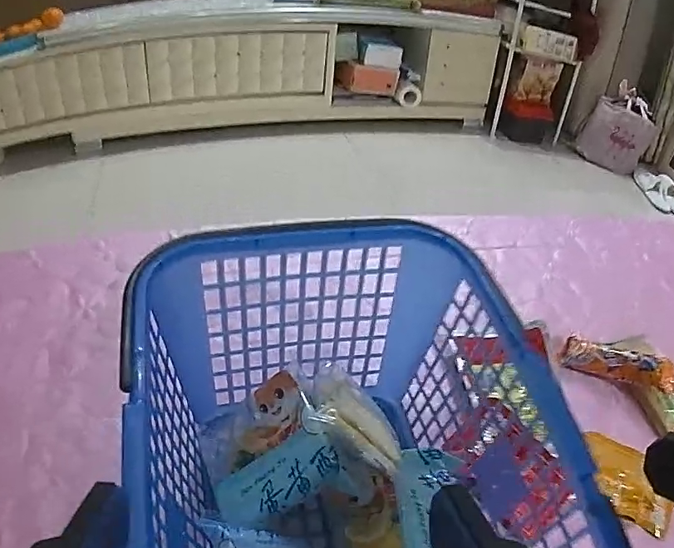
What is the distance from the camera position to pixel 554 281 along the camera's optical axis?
450 mm

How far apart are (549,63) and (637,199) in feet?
1.797

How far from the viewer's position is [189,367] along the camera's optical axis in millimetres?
265

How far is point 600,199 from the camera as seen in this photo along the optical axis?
59.26 inches

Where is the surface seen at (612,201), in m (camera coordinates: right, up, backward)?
(0.921, 0.269, -1.514)

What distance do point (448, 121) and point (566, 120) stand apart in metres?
0.462

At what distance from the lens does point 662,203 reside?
1548mm

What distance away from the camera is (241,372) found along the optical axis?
0.289 metres

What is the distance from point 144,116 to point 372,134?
69.7 centimetres

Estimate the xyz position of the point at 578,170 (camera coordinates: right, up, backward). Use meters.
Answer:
(0.852, 0.385, -1.632)

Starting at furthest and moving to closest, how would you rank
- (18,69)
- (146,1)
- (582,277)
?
(146,1) → (18,69) → (582,277)

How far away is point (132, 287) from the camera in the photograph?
8.40 inches

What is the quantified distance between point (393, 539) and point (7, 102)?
1508mm

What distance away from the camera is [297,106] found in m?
1.493

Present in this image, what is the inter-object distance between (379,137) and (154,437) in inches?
58.41

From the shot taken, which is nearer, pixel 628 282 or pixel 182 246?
pixel 182 246

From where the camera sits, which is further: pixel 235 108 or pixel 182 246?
pixel 235 108

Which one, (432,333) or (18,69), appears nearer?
(432,333)

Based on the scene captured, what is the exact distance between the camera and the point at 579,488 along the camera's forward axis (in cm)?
16.5

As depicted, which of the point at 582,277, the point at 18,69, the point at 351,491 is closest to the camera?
the point at 351,491

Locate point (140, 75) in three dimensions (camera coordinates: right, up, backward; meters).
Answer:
(-0.530, 0.581, -1.290)

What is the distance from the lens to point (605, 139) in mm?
1616
